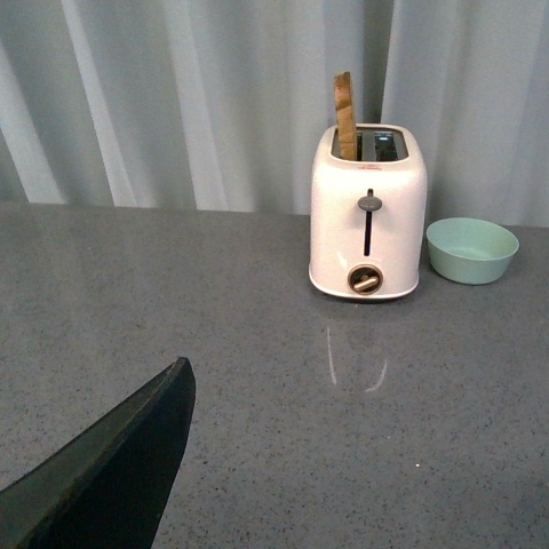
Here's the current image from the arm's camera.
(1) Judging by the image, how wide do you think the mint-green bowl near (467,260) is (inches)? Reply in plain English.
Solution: Edge to edge, the mint-green bowl near (467,260) spans 4.5 in.
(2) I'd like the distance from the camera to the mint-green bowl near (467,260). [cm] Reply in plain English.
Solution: The depth of the mint-green bowl near (467,260) is 56.1 cm.
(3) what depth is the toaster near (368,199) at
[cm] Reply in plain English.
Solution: The camera is separated from the toaster near (368,199) by 45.8 cm.
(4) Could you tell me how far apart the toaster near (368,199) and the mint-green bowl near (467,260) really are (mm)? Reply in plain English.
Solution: The straight-line distance between the toaster near (368,199) and the mint-green bowl near (467,260) is 175 mm.
